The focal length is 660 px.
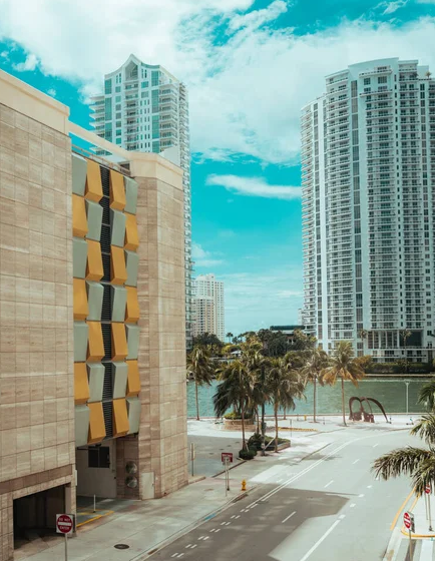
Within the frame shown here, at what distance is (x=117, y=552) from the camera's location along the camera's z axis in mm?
27290

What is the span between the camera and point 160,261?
3845cm

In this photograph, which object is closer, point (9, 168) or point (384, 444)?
point (9, 168)

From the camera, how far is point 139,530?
30.5m

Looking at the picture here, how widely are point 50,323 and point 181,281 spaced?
44.2 feet

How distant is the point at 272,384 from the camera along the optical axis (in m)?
53.7

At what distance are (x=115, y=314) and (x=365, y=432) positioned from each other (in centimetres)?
3973

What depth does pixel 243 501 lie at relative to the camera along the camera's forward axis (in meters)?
37.0

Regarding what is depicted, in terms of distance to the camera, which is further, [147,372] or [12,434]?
[147,372]

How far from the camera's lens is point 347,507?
35194mm

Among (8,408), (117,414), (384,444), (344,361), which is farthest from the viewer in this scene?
(344,361)

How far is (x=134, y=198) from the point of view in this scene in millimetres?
37257

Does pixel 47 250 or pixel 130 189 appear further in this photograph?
pixel 130 189

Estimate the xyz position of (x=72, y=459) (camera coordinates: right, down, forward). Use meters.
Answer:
(-6.64, 8.20, 30.04)

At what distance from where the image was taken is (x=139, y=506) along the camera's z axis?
3498cm

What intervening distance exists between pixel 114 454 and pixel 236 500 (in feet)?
24.0

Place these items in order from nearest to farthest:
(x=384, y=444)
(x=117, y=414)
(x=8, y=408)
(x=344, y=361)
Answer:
(x=8, y=408), (x=117, y=414), (x=384, y=444), (x=344, y=361)

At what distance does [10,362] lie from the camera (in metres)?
26.3

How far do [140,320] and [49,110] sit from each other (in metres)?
13.1

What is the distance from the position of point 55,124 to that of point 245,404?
97.9 feet

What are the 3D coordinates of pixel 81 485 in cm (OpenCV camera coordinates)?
(-784, 1183, 3786)

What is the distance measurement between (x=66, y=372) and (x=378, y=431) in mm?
45160

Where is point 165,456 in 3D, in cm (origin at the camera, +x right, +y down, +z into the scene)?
(-297, 1011, 3773)
